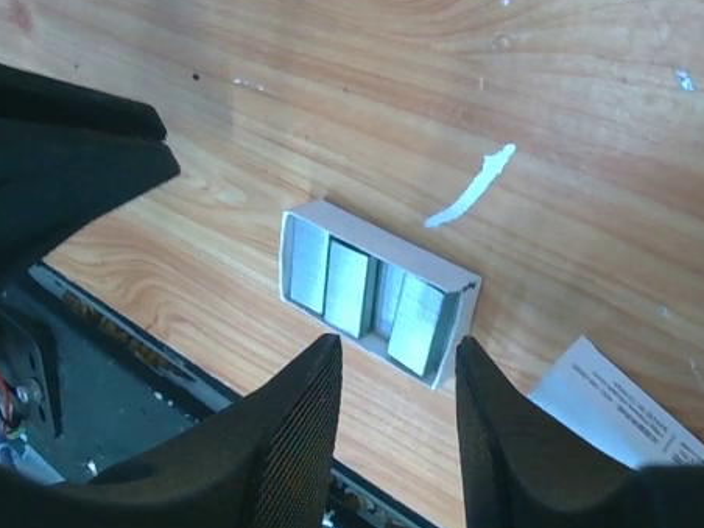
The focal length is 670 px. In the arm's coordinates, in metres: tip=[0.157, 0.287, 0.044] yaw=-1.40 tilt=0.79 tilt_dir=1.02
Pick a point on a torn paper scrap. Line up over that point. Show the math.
Torn paper scrap: pixel (491, 167)
Spot straight below the gripper: (438, 323)
Error right in the picture: about 0.005 m
Error up in the picture: about 0.037 m
Picture right, in the arm's axes = (cos(yaw), sin(yaw)) = (cos(-1.40), sin(-1.40)) = (0.170, -0.985)
Picture up, in the arm's axes = (-sin(yaw), cos(yaw)) = (0.985, 0.170)
Move = error right * picture right + error up * picture up = 0.005 * (0.170, -0.985) + 0.037 * (0.985, 0.170) = (0.037, 0.001) m
Target = tip + move = (0.157, 0.287) + (0.037, 0.001) = (0.194, 0.288) m
Length of the move = sqrt(0.037^2 + 0.001^2) = 0.037 m
Lined up to begin with (within 0.02 m)? 0.037 >= 0.02, so no
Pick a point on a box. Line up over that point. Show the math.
Box: pixel (382, 288)
Spot straight below the gripper: (438, 323)
Error right in the picture: about -0.021 m
Error up in the picture: about 0.002 m
Picture right, in the arm's axes = (cos(yaw), sin(yaw)) = (cos(-1.40), sin(-1.40)) = (0.170, -0.985)
Picture up, in the arm's axes = (-sin(yaw), cos(yaw)) = (0.985, 0.170)
Move = error right * picture right + error up * picture up = -0.021 * (0.170, -0.985) + 0.002 * (0.985, 0.170) = (-0.002, 0.021) m
Target = tip + move = (0.157, 0.287) + (-0.002, 0.021) = (0.155, 0.308) m
Length of the move = sqrt((-0.002)^2 + 0.021^2) = 0.021 m
Lined up to begin with (within 0.02 m)? 0.021 >= 0.02, so no
